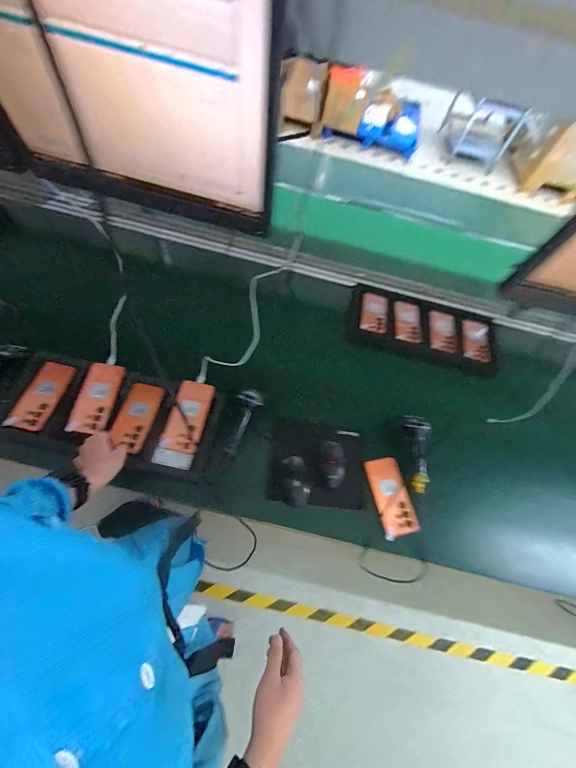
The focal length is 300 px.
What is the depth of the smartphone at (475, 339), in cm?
96.8
